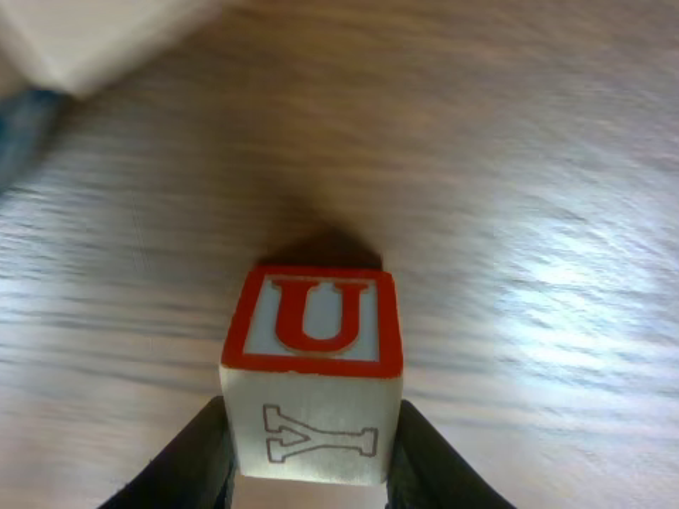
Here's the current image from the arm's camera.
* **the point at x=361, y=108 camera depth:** 3.2 in.
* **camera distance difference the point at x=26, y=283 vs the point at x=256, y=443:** 0.8 in.
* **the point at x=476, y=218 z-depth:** 3.7 in.
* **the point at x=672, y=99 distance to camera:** 3.2 in.
